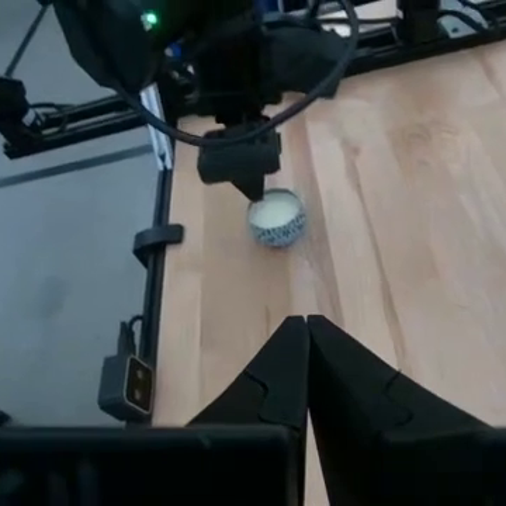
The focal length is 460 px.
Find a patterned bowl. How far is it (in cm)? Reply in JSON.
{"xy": [277, 218], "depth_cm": 46.7}
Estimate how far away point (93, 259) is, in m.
1.73
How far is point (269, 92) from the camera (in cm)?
33.1
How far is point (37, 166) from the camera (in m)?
2.18
